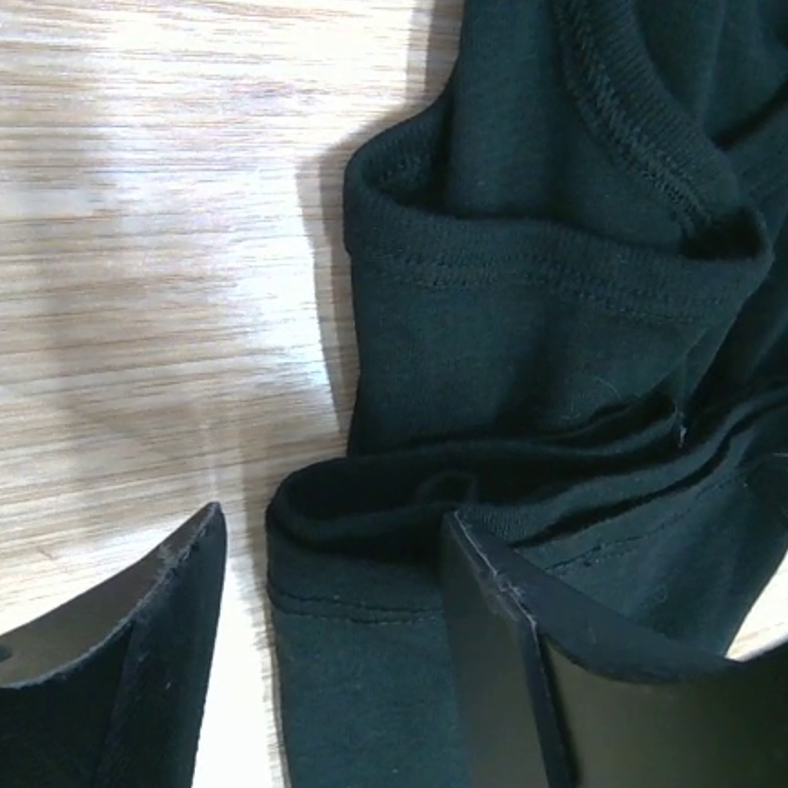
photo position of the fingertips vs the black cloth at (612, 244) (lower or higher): lower
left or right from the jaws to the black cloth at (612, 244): right
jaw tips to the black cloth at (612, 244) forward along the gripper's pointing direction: 1.6 in
